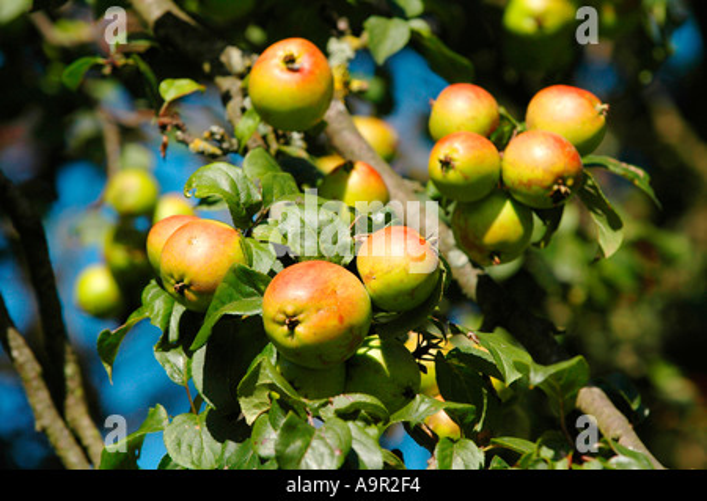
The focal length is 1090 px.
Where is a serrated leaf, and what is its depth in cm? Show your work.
Position in the image: (602, 215)
Edges: (585, 171), (616, 250)
Apparent span = √((616 − 585)² + (250 − 171)²) = 85 px
Actual span ≈ 4.8 cm
Distance = focal length × actual span / apparent span = 1090 × 4.8 / 85 = 61.6 cm
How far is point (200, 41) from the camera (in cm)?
71.3
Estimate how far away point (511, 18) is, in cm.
82.1
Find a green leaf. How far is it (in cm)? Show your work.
Position in the image: (233, 299)
Edges: (192, 349), (258, 272)
Apparent span = √((258 − 192)² + (349 − 272)²) = 101 px
Actual span ≈ 4.5 cm
Distance = focal length × actual span / apparent span = 1090 × 4.5 / 101 = 48.6 cm
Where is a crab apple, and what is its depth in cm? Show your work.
Position in the image: (316, 313)
Edges: (267, 286), (362, 340)
Apparent span = √((362 − 267)² + (340 − 286)²) = 109 px
Actual span ≈ 4.6 cm
Distance = focal length × actual span / apparent span = 1090 × 4.6 / 109 = 46.0 cm
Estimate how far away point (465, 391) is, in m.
0.52
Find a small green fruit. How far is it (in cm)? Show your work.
Position in the image: (384, 373)
Edges: (354, 355), (417, 393)
Apparent span = √((417 − 354)² + (393 − 355)²) = 74 px
Actual span ≈ 3.4 cm
Distance = focal length × actual span / apparent span = 1090 × 3.4 / 74 = 50.1 cm
